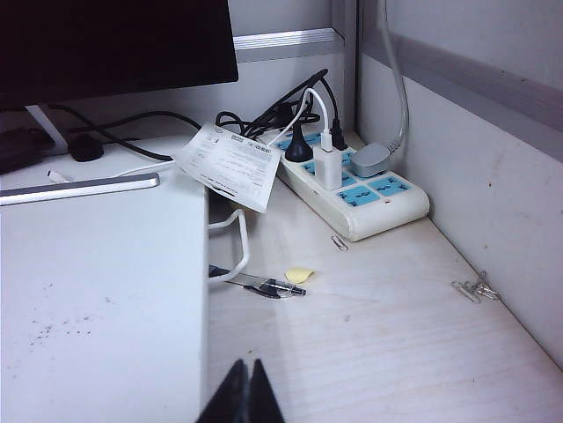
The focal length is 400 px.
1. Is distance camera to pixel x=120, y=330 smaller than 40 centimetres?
Yes
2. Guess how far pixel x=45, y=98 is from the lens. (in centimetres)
42.0 centimetres
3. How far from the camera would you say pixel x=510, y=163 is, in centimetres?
29.3 centimetres
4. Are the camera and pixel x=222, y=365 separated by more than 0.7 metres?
No
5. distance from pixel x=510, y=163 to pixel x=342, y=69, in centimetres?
37.4 centimetres
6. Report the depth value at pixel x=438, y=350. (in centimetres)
28.8 centimetres
